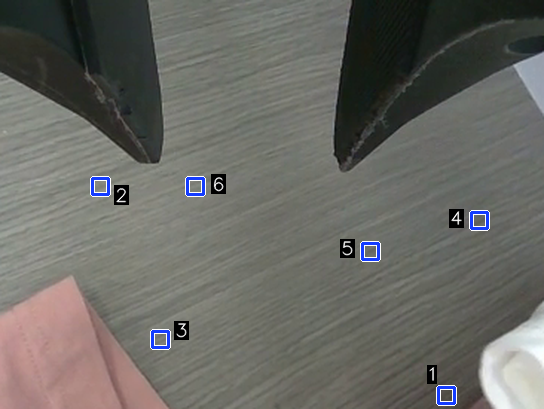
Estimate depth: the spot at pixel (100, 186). 0.257 m
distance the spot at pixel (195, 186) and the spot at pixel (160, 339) 0.074 m
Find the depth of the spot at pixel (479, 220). 0.335 m
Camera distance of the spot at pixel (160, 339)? 0.243 m
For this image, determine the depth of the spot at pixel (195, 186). 0.275 m
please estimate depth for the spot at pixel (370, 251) 0.300 m
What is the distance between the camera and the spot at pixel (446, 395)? 0.288 m
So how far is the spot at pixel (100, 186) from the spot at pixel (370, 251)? 0.137 m
